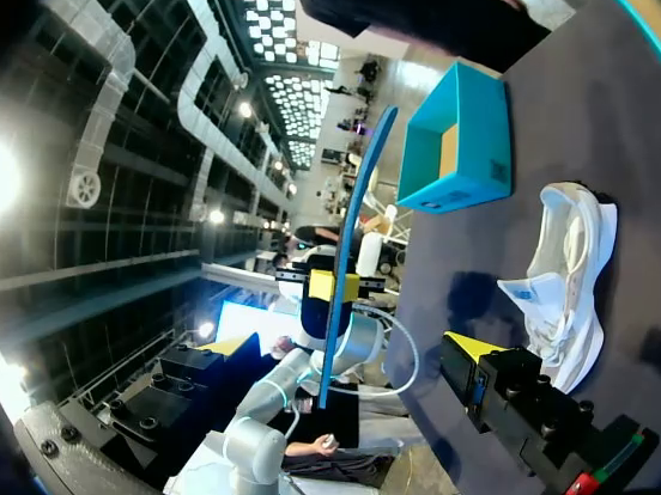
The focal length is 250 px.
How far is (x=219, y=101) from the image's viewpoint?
559.2cm

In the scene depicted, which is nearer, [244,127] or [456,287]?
[456,287]

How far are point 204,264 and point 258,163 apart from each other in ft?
11.96

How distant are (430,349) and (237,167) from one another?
779.2cm

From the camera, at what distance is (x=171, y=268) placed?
236.20 inches

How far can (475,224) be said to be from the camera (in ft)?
1.73

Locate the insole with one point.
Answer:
(346, 248)

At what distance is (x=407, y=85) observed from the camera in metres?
4.08

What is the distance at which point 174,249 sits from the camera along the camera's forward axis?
598.2 cm

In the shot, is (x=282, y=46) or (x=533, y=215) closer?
(x=533, y=215)

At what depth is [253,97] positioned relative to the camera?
6815mm

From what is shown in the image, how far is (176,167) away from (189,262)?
2785 millimetres

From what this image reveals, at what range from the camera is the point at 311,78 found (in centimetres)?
640.0

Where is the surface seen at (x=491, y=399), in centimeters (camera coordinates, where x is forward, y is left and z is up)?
(5.7, -4.9, -4.9)

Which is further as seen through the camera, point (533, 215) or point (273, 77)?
point (273, 77)

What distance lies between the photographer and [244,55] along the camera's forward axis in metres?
5.45

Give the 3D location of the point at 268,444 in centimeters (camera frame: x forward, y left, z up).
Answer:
(36.4, 12.8, -37.5)

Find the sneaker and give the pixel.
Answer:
(563, 273)

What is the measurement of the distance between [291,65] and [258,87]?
1.36 m
